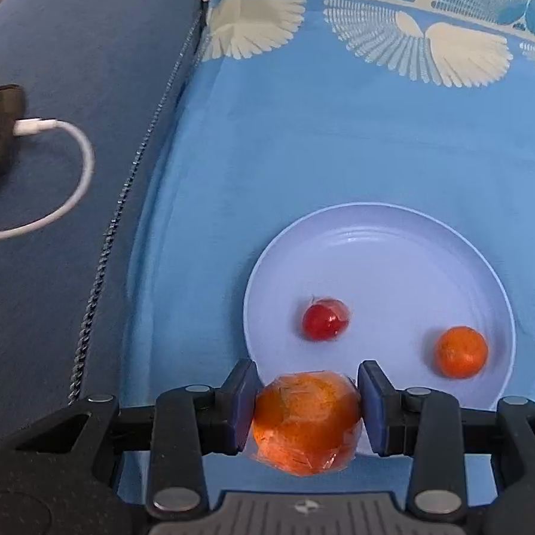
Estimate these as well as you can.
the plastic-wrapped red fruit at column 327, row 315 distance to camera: 12 inches
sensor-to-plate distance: 14 inches
